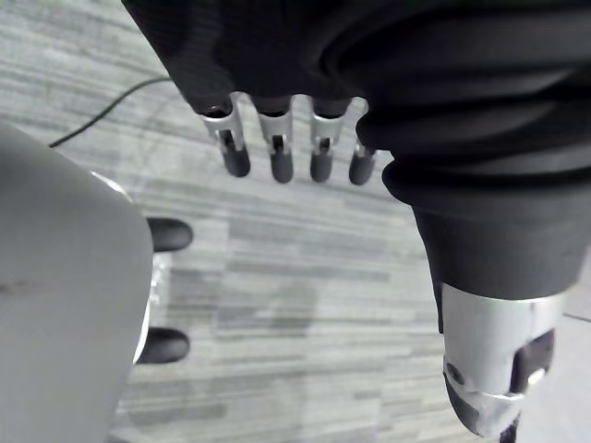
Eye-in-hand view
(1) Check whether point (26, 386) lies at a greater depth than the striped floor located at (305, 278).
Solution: No.
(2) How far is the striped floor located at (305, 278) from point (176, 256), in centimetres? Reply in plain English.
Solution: Straight line: 29.7 centimetres.
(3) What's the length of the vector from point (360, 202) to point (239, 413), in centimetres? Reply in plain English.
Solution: Straight line: 58.6 centimetres.
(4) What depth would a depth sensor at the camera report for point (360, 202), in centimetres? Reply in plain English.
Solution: The camera is 75.3 centimetres from point (360, 202).
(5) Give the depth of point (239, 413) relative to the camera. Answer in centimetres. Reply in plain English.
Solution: Looks like 64.1 centimetres.
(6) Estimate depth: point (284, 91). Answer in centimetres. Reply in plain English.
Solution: Point (284, 91) sits about 9.2 centimetres away.
